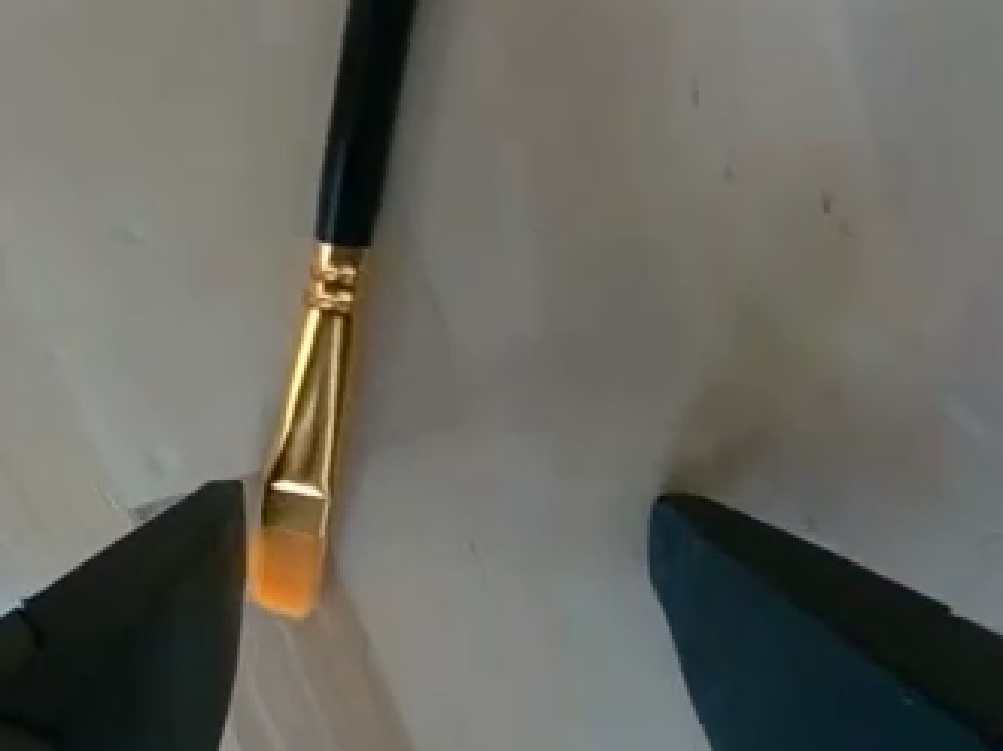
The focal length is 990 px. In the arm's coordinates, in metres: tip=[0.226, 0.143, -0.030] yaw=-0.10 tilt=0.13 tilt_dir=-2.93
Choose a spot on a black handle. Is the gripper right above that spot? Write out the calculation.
Black handle: pixel (354, 120)
Where the gripper would land: (460, 508)
Error right in the image ≈ -0.011 m
Error up in the image ≈ 0.044 m
Image right, in the arm's axes = (cos(yaw), sin(yaw)) = (cos(-0.10), sin(-0.10)) = (0.995, -0.100)
Image up, in the arm's axes = (-sin(yaw), cos(yaw)) = (0.100, 0.995)
Move = error right × image right + error up × image up = -0.011 × (0.995, -0.100) + 0.044 × (0.100, 0.995) = (-0.007, 0.045) m
New position = tip + move = (0.226, 0.143) + (-0.007, 0.045) = (0.219, 0.188) m
Length of the move = √((-0.007)² + 0.045²) = 0.046 m
Lined up (within 0.02 m)? 0.046 ≥ 0.02, so no
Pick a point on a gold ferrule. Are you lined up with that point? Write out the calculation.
Gold ferrule: pixel (302, 472)
Where the gripper would land: (460, 508)
Error right in the image ≈ -0.019 m
Error up in the image ≈ 0.004 m
Image right, in the arm's axes = (cos(yaw), sin(yaw)) = (cos(-0.10), sin(-0.10)) = (0.995, -0.100)
Image up, in the arm's axes = (-sin(yaw), cos(yaw)) = (0.100, 0.995)
Move = error right × image right + error up × image up = -0.019 × (0.995, -0.100) + 0.004 × (0.100, 0.995) = (-0.019, 0.006) m
New position = tip + move = (0.226, 0.143) + (-0.019, 0.006) = (0.207, 0.149) m
Length of the move = √((-0.019)² + 0.006²) = 0.01992 m
Lined up (within 0.02 m)? 0.01992 < 0.02, so yes
